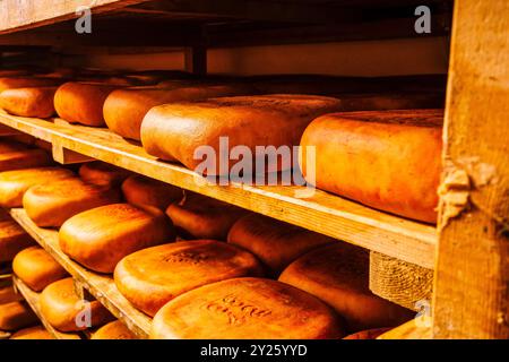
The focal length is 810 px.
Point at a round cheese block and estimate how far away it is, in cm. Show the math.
Pixel: (232, 127)
Edges: (141, 140), (338, 109)
Size in the image = √((338 - 141)² + (140 - 109)²) = 199 px
Physical size ≈ 37.9 cm
Distance = focal length · physical size / size in the image = 810 · 37.9 / 199 = 154.3 cm
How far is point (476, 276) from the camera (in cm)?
112.8
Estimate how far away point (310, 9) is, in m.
2.15
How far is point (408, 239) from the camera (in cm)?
122.9
